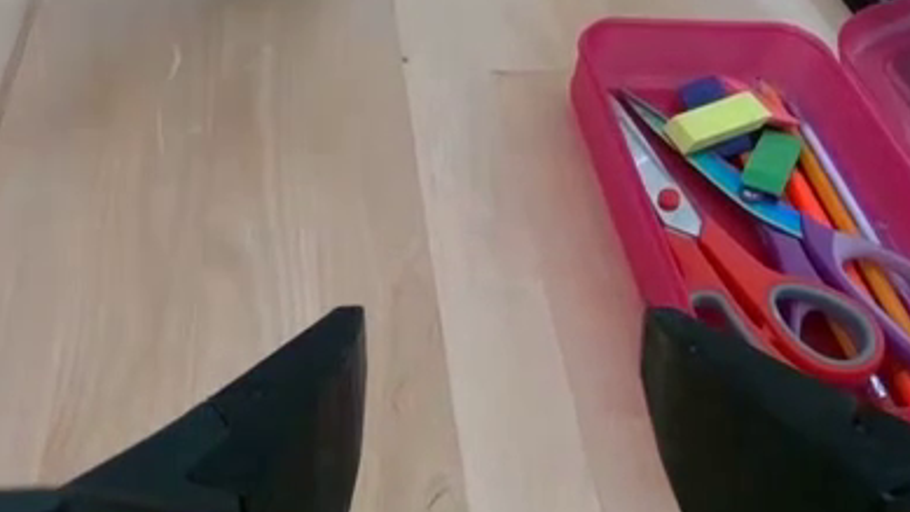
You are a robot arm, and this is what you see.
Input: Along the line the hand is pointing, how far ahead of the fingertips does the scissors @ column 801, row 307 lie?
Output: 7.1 in
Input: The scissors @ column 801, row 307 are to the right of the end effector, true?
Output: yes
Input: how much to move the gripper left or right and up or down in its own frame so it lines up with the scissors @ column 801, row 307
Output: 5.6 in to the right and 3.6 in down
